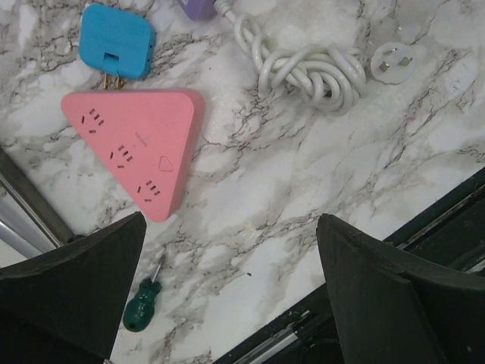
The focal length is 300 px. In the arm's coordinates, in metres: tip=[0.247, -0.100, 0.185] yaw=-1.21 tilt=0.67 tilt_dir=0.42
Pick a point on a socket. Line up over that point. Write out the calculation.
Socket: at (142, 132)
Where the gripper would land: (246, 169)
Gap right in the picture: about -0.093 m
Gap up in the picture: about 0.042 m
Picture right, in the arm's axes = (cos(yaw), sin(yaw)) = (cos(-1.21), sin(-1.21)) = (0.353, -0.936)
Picture up, in the arm's axes = (-sin(yaw), cos(yaw)) = (0.936, 0.353)
Move = gap right * picture right + gap up * picture up = -0.093 * (0.353, -0.936) + 0.042 * (0.936, 0.353) = (0.006, 0.102) m
Target = tip + move = (0.247, -0.100) + (0.006, 0.102) = (0.253, 0.002) m
Distance to move = sqrt(0.006^2 + 0.102^2) = 0.102 m
Lined up before moving (within 0.02 m)? 0.102 >= 0.02, so no
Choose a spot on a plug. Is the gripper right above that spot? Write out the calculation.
Plug: at (392, 62)
Where the gripper would land: (246, 169)
Gap right in the picture: about 0.133 m
Gap up in the picture: about 0.103 m
Picture right, in the arm's axes = (cos(yaw), sin(yaw)) = (cos(-1.21), sin(-1.21)) = (0.353, -0.936)
Picture up, in the arm's axes = (-sin(yaw), cos(yaw)) = (0.936, 0.353)
Move = gap right * picture right + gap up * picture up = 0.133 * (0.353, -0.936) + 0.103 * (0.936, 0.353) = (0.143, -0.088) m
Target = tip + move = (0.247, -0.100) + (0.143, -0.088) = (0.390, -0.188) m
Distance to move = sqrt(0.143^2 + (-0.088)^2) = 0.168 m
Lined up (within 0.02 m)? 0.168 >= 0.02, so no
